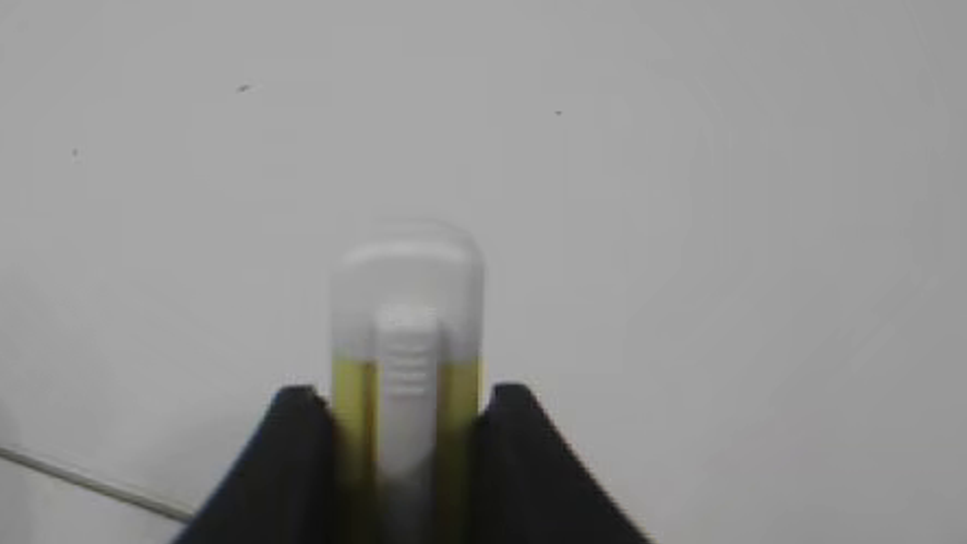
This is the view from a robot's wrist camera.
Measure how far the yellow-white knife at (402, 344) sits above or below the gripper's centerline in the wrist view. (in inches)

That's 0.5in up, gripper frame.

